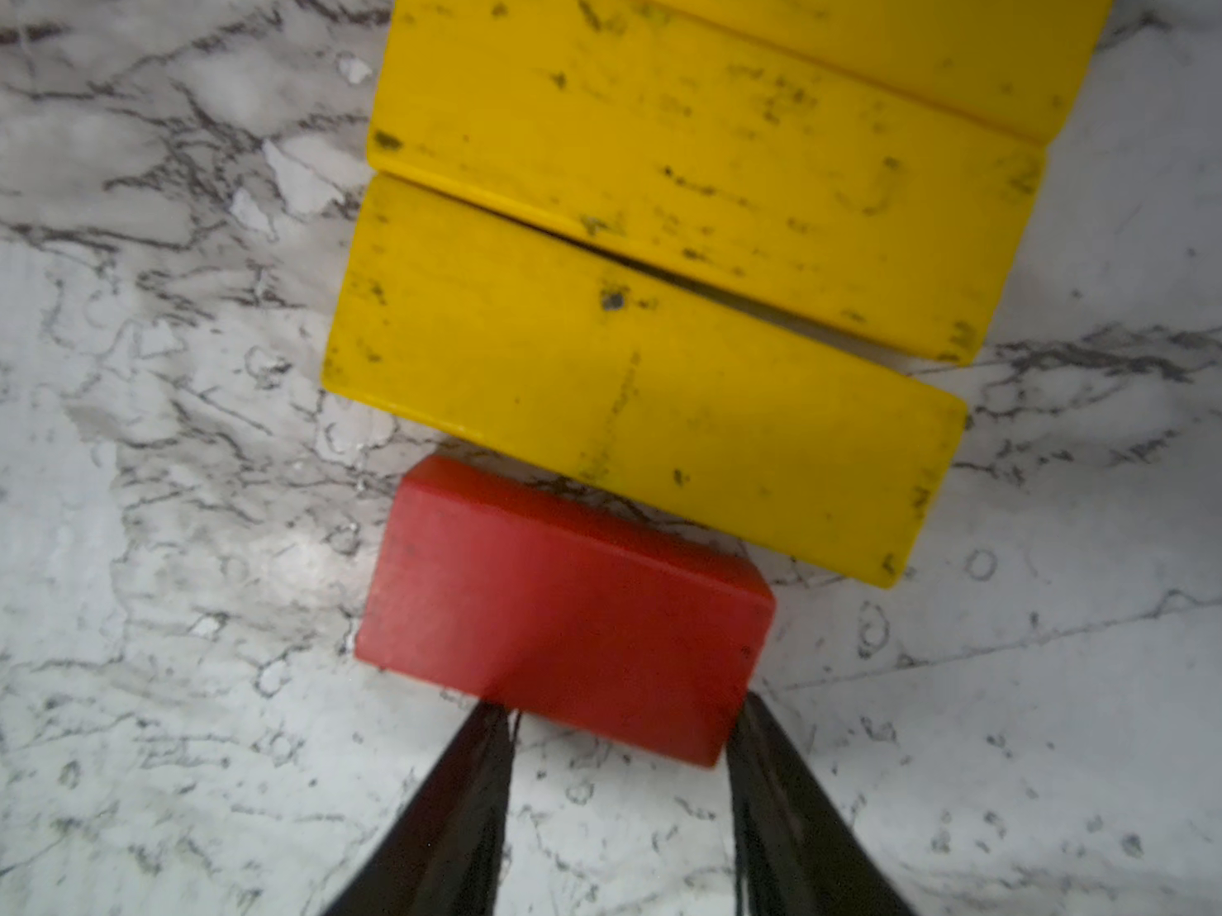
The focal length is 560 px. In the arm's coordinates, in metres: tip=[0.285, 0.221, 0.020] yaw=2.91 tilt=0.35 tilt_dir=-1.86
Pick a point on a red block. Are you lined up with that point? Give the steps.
Red block: pixel (563, 614)
Spot straight below the gripper: (628, 735)
Error right in the image ~ -0.011 m
Error up in the image ~ 0.023 m
Image right, in the arm's axes = (cos(yaw), sin(yaw)) = (cos(2.91), sin(2.91)) = (-0.973, 0.230)
Image up, in the arm's axes = (-sin(yaw), cos(yaw)) = (-0.230, -0.973)
Move = error right * image right + error up * image up = -0.011 * (-0.973, 0.230) + 0.023 * (-0.230, -0.973) = (0.005, -0.025) m
New position = tip + move = (0.285, 0.221) + (0.005, -0.025) = (0.290, 0.196) m
Length of the move = sqrt(0.005**2 + (-0.025)**2) = 0.025 m
Lined up (within 0.02 m)? 0.025 >= 0.02, so no
